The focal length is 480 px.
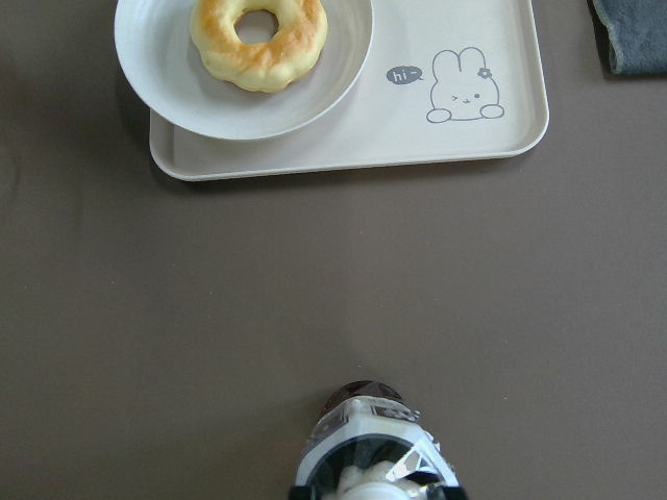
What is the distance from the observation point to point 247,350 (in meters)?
0.352

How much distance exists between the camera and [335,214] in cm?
36.8

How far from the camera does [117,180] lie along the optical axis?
38.5cm

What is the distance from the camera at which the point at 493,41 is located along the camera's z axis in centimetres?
38.7

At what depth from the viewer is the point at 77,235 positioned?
1.238 ft

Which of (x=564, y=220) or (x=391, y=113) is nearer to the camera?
(x=564, y=220)

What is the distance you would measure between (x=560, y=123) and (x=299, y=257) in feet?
0.741

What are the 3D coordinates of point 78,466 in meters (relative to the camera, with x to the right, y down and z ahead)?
(-0.183, 0.156, 0.343)

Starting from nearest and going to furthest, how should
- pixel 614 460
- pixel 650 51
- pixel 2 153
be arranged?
pixel 614 460
pixel 650 51
pixel 2 153

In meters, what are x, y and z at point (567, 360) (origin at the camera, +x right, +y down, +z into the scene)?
(0.163, 0.079, 0.337)

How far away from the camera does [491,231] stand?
358 mm

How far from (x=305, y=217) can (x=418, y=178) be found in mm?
91

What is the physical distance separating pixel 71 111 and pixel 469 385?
38.2 cm

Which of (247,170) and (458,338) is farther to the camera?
(247,170)

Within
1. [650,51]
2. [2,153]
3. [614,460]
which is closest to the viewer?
[614,460]

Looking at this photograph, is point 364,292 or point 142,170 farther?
point 142,170

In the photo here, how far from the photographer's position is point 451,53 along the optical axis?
387 mm

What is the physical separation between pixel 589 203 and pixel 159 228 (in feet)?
1.070

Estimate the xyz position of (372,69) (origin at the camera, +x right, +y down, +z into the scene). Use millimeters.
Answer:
(30, -145, 388)

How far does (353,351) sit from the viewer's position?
34.7 cm

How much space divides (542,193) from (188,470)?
32.6 cm

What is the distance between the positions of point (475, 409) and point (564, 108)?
23.8 centimetres

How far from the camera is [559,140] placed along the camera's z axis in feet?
1.211
